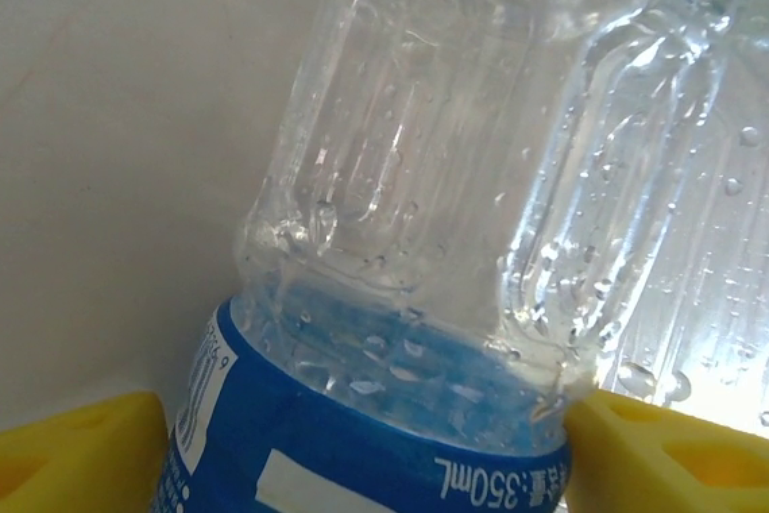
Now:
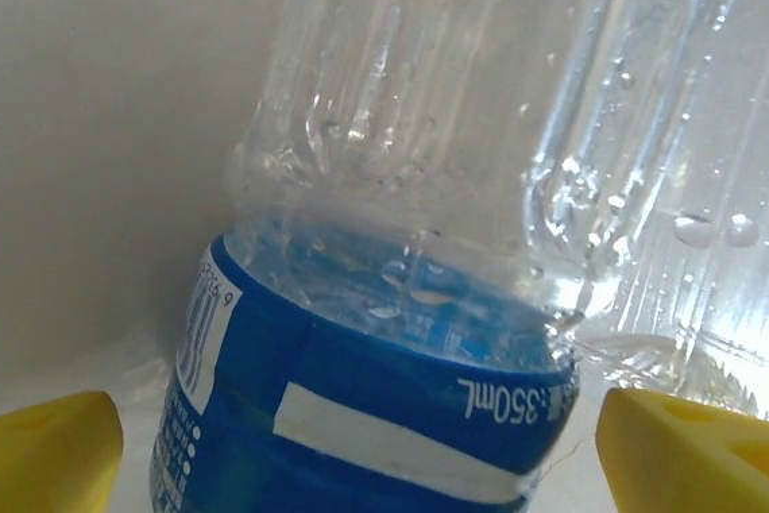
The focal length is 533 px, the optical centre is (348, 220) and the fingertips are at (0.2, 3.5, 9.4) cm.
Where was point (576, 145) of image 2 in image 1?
[554, 233]
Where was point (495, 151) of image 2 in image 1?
[473, 237]
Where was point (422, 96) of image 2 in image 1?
[409, 180]
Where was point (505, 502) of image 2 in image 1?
out of view
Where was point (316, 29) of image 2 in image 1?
[321, 108]
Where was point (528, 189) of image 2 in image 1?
[504, 275]
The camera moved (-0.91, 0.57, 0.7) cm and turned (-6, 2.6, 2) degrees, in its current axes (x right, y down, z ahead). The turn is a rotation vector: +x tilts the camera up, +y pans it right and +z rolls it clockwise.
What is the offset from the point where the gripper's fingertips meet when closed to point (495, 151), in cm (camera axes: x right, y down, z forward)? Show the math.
Match in image 1: (473, 237)
Lens distortion: small
Without the rotation = (473, 237) rotated by (6, -2.6, -2) degrees = (448, 177)
Parallax in x = 448 - 495 = -47 px
Pixels from centre = 448 - 348 = 100 px
Depth = (focal length * move right - pixels from centre * move ahead) / parallax = (533 * (-0.91) - 100 * 0.7) / (-47) = (-485.03 - 70) / (-47) = -555.03 / (-47) = 11.8 cm
Right of the camera = (x - centre x) * depth / focal length = (495 - 348) * 11.8 / 533 = 3.3 cm
Down from the camera = (y - centre y) * depth / focal length = (151 - 220) * 11.8 / 533 = -1.5 cm
Offset = (right, down, depth) - fingertips = (3.3, -1.5, 11.8) - (0.2, 3.5, 9.4) = (3.1, -5.0, 2.4) cm
If I closed now, would that point be between the fingertips? no
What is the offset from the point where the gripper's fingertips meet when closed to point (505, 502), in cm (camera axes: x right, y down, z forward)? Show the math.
Match in image 1: out of view, so can't triangulate
Estimated depth: about 7.5 cm
Right of the camera = (x - centre x) * depth / focal length = (505 - 348) * 7.5 / 533 = 2.2 cm
Down from the camera = (y - centre y) * depth / focal length = (502 - 220) * 7.5 / 533 = 4.0 cm
Offset = (right, down, depth) - fingertips = (2.2, 4.0, 7.5) - (0.2, 3.5, 9.4) = (2.0, 0.5, -1.9) cm
If I closed now, would that point be between the fingertips? maybe
